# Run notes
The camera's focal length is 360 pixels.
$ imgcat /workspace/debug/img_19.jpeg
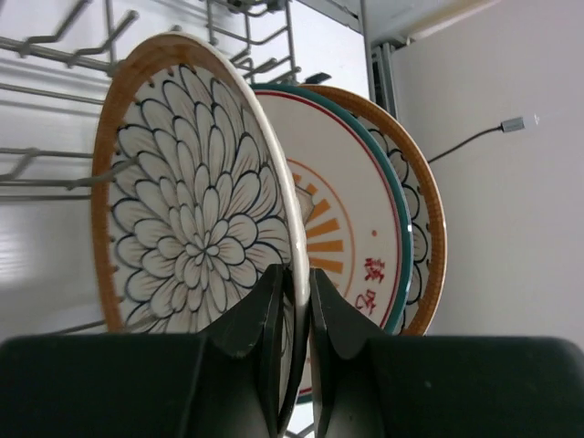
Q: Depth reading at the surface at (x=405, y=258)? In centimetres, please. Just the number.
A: 19.4
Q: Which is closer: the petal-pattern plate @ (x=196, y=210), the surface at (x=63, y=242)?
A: petal-pattern plate @ (x=196, y=210)
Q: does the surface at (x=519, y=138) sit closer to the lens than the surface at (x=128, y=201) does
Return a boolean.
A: false
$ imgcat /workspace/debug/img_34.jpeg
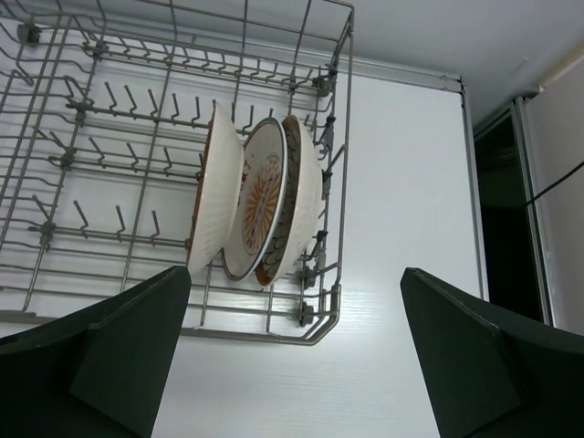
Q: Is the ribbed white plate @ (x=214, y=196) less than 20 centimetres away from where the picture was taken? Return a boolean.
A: false
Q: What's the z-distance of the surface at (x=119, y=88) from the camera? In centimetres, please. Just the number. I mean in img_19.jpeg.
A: 20.5
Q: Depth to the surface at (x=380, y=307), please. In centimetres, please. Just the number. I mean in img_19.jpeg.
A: 20.4
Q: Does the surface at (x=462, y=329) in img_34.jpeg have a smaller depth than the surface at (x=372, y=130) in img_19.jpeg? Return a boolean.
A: true
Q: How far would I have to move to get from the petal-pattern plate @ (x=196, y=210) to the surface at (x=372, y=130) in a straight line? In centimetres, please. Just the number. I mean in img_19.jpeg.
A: 11.2
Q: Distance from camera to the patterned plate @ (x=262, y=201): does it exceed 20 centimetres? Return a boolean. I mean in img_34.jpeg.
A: true
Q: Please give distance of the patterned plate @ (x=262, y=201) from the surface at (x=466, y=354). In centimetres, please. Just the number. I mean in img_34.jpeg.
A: 32.7
